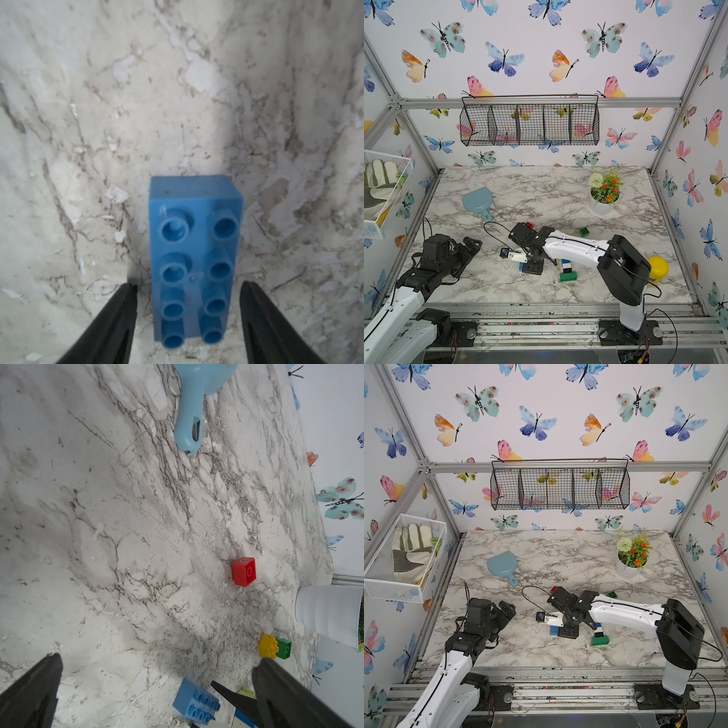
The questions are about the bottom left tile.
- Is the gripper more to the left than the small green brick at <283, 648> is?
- Yes
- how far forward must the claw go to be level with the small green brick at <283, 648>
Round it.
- 22 centimetres
